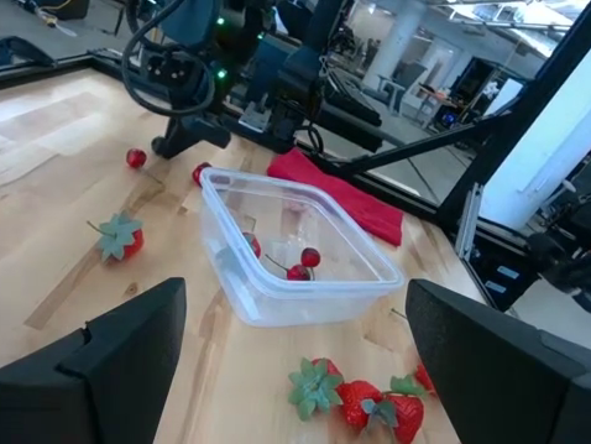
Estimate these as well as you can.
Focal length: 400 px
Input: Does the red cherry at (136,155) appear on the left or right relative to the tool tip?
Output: left
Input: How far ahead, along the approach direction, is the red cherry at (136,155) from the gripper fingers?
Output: about 37.6 cm
